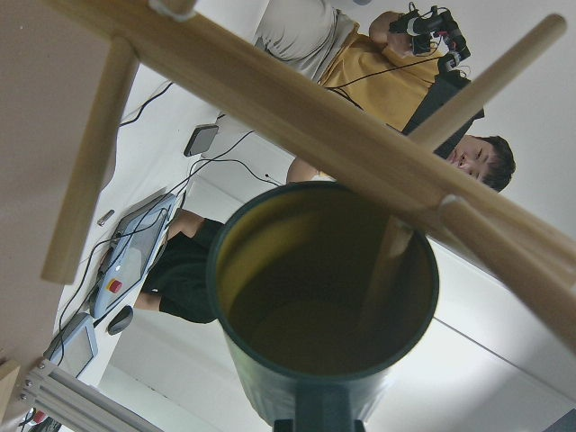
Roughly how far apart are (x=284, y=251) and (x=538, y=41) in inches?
4.99

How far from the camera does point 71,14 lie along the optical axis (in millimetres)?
136

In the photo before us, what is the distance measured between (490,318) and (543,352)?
39.6 cm

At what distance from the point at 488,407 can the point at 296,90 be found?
3.187 m

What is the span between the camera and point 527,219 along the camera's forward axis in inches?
5.24

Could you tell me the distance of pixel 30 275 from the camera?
433mm

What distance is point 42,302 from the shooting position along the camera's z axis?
1.622 feet

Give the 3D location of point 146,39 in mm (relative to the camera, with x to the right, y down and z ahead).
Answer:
(-44, -56, 131)

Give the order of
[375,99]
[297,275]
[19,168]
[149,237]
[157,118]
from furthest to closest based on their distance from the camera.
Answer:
[375,99] > [149,237] > [157,118] > [19,168] > [297,275]

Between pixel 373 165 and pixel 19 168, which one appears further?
pixel 19 168

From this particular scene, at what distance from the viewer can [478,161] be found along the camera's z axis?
1395 millimetres

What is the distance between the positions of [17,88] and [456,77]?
35.69 inches

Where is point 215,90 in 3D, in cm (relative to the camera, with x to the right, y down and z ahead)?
(-2.3, -4.1, 13.4)

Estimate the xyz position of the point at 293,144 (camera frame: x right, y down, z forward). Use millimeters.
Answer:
(2, -24, 136)

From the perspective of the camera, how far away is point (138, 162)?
2.640ft

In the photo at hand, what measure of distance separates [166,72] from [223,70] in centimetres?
2.1

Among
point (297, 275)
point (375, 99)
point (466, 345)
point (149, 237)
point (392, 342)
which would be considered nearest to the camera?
point (392, 342)

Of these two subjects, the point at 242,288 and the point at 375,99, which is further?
the point at 375,99

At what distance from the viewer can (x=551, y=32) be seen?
153 millimetres

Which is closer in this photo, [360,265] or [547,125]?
[360,265]

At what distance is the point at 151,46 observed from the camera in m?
0.131

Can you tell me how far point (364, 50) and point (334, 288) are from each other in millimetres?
1389

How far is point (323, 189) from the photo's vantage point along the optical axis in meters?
0.162
